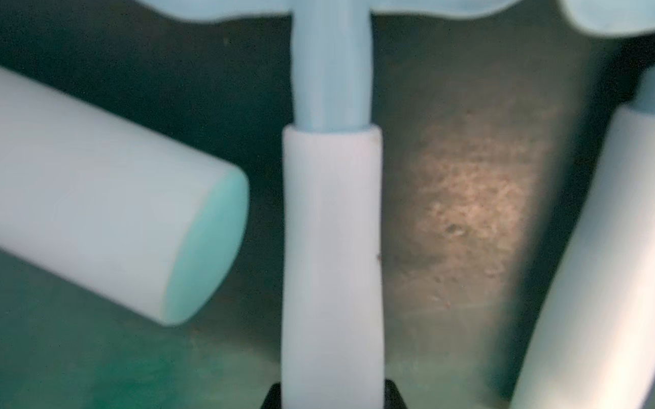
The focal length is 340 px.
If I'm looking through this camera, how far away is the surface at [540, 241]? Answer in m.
0.080 m
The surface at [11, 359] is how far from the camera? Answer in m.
0.114 m
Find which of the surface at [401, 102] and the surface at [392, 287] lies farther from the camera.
the surface at [392, 287]
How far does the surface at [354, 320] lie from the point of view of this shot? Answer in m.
0.070 m
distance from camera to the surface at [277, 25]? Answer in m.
0.060 m
